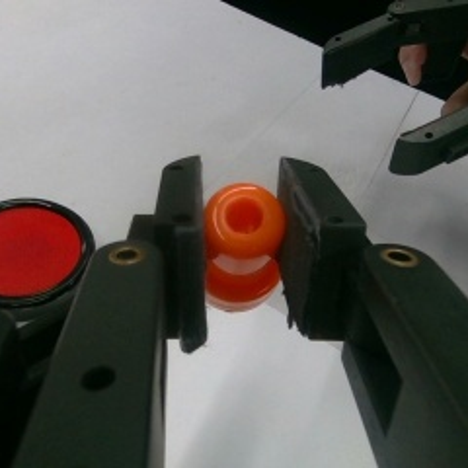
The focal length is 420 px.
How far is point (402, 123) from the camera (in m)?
0.40
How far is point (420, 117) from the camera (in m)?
0.42
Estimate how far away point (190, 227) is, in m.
0.08
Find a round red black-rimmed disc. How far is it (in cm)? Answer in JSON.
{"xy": [20, 248], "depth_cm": 20.6}
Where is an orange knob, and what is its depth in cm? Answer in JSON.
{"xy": [242, 209], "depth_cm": 10.2}
